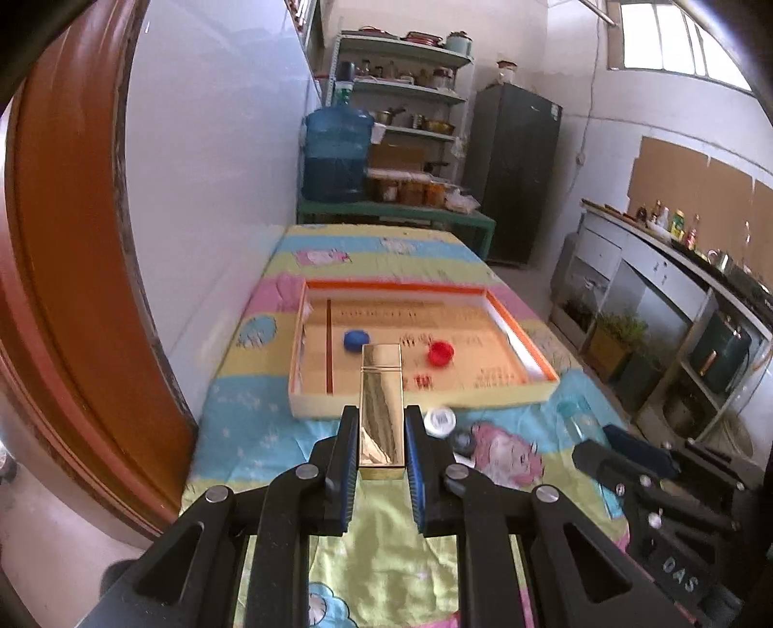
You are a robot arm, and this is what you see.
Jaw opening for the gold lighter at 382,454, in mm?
It's about 18 millimetres across.
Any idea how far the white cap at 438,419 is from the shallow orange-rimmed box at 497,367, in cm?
My estimate is 13.7 centimetres.
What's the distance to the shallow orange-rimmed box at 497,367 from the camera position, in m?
That's 0.363 metres.
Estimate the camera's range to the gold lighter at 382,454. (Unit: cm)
It's about 10.9 centimetres away.
